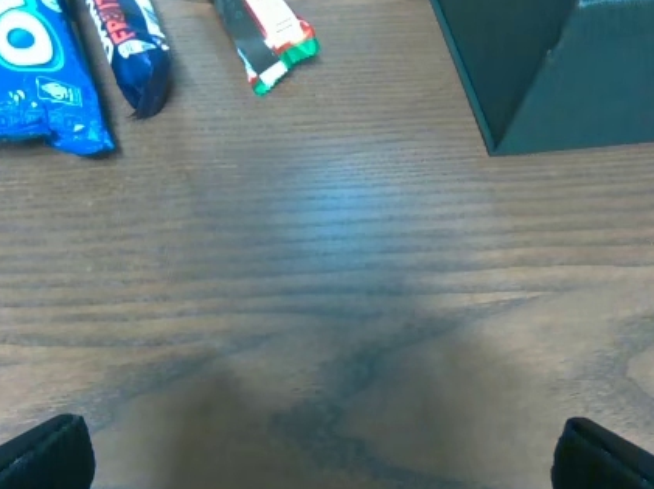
Let me know the depth of the blue packet at [120, 8]. Use a full sentence. Answer: The range from the camera to the blue packet at [120, 8] is 219 mm.
The blue Oreo pack at [24, 87] is how far from the camera? Use a full sentence. Answer: The distance between the lens and the blue Oreo pack at [24, 87] is 195 mm.
Quick one: is the blue Oreo pack at [24, 87] leftward of the tool tip? Answer yes or no. Answer: yes
up or down, tool frame, gripper line to the blue Oreo pack at [24, 87], how far
Use a full sentence. Answer: The tool-frame vertical offset from the gripper line to the blue Oreo pack at [24, 87] comes out to 49 mm up.
Alignment to the blue packet at [120, 8], two components please: lateral and vertical. Use a full sentence. Answer: Along its own axes, the gripper should go toward the blue packet at [120, 8] by 86 mm to the left and 77 mm up.
